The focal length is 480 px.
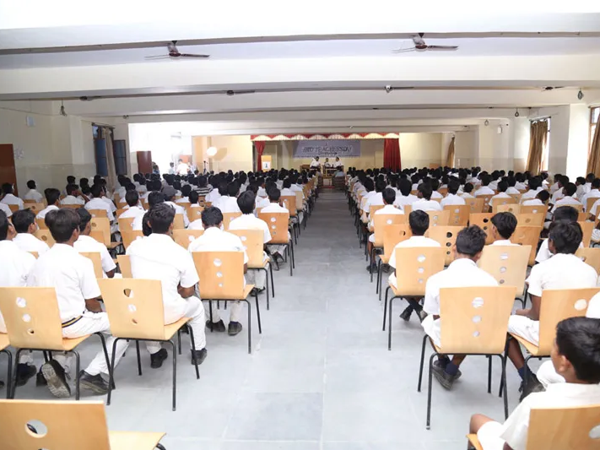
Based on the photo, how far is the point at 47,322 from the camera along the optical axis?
2.68 metres

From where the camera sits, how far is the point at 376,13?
4822 mm

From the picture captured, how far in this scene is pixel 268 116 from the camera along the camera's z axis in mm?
14380

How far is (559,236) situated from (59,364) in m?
3.13

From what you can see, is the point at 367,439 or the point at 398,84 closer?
the point at 367,439

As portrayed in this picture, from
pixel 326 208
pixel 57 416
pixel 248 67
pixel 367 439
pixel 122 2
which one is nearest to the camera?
pixel 57 416

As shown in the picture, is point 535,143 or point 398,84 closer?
point 398,84

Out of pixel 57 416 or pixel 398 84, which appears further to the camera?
pixel 398 84

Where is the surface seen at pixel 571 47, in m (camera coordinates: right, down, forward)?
(4.06, -2.65, 7.03)

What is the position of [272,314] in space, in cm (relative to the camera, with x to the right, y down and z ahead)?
(-26, 84, 453)

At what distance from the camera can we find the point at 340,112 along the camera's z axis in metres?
14.1

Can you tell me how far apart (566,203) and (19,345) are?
668 centimetres

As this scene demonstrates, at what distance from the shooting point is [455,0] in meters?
4.61

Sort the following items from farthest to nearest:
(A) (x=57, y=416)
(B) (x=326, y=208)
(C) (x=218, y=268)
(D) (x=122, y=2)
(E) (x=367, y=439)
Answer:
(B) (x=326, y=208) > (D) (x=122, y=2) > (C) (x=218, y=268) > (E) (x=367, y=439) > (A) (x=57, y=416)

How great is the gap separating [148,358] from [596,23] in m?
5.45

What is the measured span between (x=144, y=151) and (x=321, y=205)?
22.7 feet

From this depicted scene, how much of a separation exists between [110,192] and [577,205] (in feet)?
41.1

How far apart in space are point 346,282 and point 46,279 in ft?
11.2

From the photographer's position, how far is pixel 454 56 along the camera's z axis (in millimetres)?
7540

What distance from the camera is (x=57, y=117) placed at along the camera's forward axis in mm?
12688

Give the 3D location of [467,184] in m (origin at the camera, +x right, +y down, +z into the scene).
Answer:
(2.87, -0.70, 8.13)

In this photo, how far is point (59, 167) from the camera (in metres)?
12.8

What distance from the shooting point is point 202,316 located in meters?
3.42
